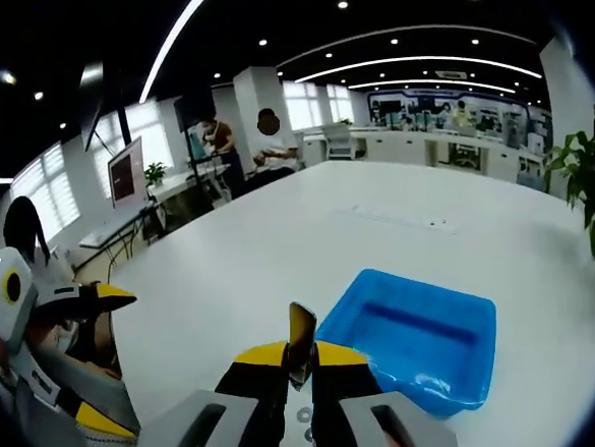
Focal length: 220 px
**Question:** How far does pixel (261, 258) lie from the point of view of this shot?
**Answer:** 41.0 centimetres

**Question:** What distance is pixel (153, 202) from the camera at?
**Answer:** 61.7 centimetres

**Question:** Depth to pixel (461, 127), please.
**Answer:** 331.2 centimetres

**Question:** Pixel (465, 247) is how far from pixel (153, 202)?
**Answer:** 87.3 centimetres

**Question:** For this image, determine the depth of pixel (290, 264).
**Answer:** 37.4 centimetres

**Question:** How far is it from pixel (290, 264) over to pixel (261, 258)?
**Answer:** 6.7 centimetres

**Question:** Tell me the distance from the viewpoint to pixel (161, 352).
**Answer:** 22.2 centimetres

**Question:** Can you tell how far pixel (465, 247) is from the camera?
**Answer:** 30.7 centimetres

